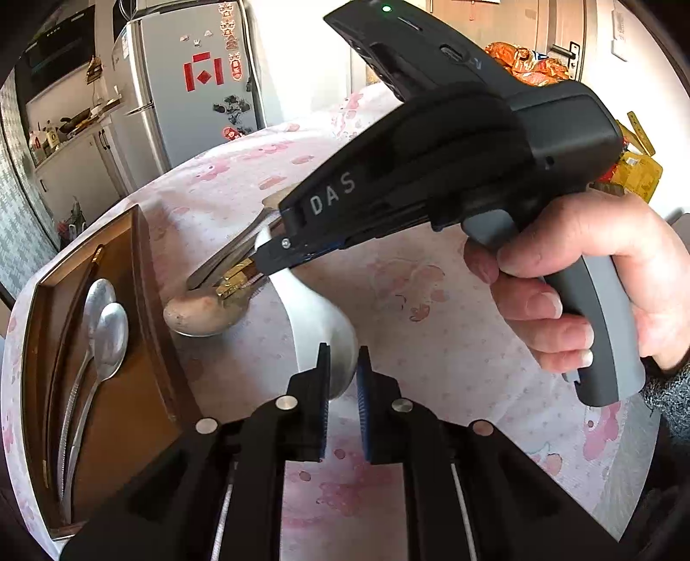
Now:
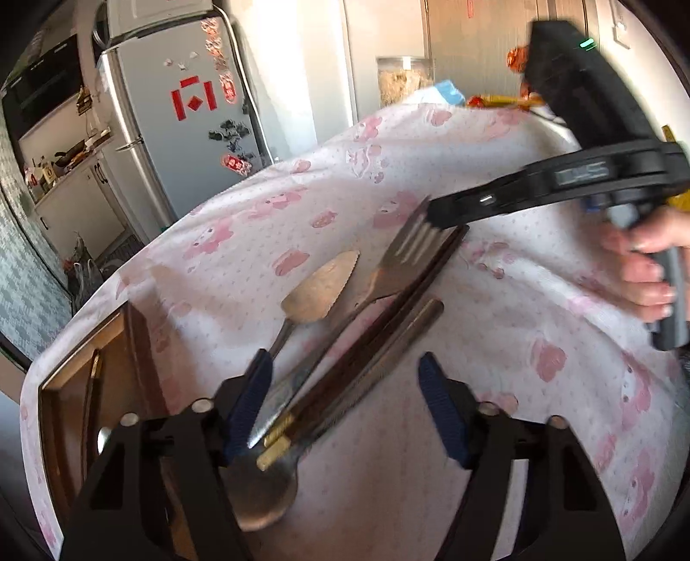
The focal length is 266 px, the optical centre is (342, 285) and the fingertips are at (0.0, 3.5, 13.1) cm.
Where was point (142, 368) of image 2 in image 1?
[141, 249]
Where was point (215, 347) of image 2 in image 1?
[204, 230]
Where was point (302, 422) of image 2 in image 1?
[261, 267]
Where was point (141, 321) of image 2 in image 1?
[145, 222]
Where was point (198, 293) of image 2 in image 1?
[196, 201]
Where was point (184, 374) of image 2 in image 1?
[174, 250]
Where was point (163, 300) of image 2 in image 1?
[166, 208]
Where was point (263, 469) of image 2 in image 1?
[219, 294]
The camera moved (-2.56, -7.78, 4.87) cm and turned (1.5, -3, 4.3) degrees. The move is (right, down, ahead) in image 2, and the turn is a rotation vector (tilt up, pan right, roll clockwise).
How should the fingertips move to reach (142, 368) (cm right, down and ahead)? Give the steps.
Match in image 1: (141, 249)
Lens distortion: too large to triangulate
Estimated depth ≈ 13.9 cm
Right of the camera ≈ -14.0 cm
Down from the camera ≈ 5.8 cm
Offset = (right, down, depth) - fingertips = (-14.0, 5.8, 13.9) - (0.0, 3.5, 13.1) = (-14.0, 2.3, 0.8) cm
Between the fingers? no
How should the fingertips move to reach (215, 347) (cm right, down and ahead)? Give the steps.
Match in image 1: (204, 230)
Lens distortion: too large to triangulate
Estimated depth ≈ 17.0 cm
Right of the camera ≈ -9.1 cm
Down from the camera ≈ 4.4 cm
Offset = (right, down, depth) - fingertips = (-9.1, 4.4, 17.0) - (0.0, 3.5, 13.1) = (-9.1, 0.9, 3.9) cm
Between the fingers? no
